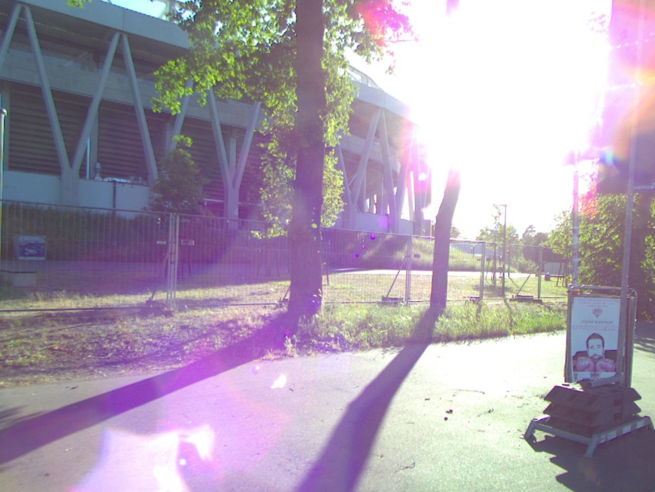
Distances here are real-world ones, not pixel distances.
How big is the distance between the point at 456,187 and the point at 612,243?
777 cm

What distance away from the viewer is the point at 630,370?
24.4ft

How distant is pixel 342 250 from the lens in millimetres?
56710

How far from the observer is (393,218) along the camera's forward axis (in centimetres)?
7809

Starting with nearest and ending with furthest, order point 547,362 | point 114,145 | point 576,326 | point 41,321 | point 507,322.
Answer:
1. point 576,326
2. point 547,362
3. point 41,321
4. point 507,322
5. point 114,145

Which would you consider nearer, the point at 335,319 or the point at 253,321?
the point at 253,321

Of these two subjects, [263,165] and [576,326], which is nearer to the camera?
[576,326]

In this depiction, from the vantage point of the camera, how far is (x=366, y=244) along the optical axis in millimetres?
62228

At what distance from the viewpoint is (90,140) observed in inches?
2321

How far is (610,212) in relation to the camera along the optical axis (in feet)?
56.2

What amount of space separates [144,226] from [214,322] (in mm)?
42031

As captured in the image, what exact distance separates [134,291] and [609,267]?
13.8 meters

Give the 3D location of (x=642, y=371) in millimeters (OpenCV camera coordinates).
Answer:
(4161, 1594, 7359)

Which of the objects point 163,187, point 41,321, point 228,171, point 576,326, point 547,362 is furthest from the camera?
point 228,171

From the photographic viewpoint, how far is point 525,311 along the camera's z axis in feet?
46.3

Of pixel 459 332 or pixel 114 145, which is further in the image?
pixel 114 145

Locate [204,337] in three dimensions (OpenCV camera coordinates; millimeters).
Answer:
(-1834, 1303, 8409)

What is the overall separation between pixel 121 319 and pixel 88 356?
298 cm

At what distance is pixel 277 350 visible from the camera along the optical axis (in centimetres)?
795

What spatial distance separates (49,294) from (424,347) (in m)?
9.90

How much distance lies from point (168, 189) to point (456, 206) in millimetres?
12696

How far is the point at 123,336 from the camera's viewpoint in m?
8.06

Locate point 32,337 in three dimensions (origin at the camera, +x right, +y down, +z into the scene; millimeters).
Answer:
(-3971, 1183, 7643)
